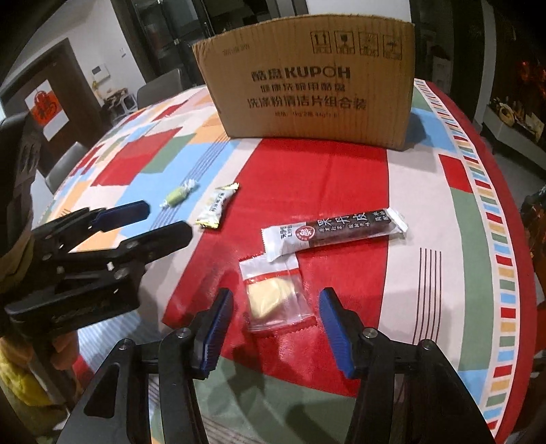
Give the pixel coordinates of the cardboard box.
(x=314, y=82)

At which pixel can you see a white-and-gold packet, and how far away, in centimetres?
(x=217, y=209), 18.7 cm

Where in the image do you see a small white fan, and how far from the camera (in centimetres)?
This image doesn't seem to have a small white fan in it.

